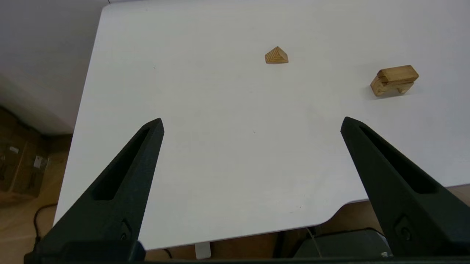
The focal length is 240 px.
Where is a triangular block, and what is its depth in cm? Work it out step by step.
Location: (276, 56)
Opposite edges: (265, 55), (287, 55)
Size in pixels = 287 - 265 = 22 px
Physical size ≈ 4.6 cm
Distance from the camera = focal length * physical size / size in pixels = 240 * 4.6 / 22 = 50.2 cm
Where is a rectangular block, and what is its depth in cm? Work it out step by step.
Location: (398, 73)
Opposite edges: (379, 78), (416, 72)
Size in pixels = sqrt((416 - 379)^2 + (78 - 72)^2) = 37 px
Physical size ≈ 6.5 cm
Distance from the camera = focal length * physical size / size in pixels = 240 * 6.5 / 37 = 42.2 cm
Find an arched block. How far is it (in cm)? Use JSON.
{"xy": [384, 88], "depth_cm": 43.4}
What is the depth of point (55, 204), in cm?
109.5
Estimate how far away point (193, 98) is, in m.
0.45
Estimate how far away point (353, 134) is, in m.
0.12
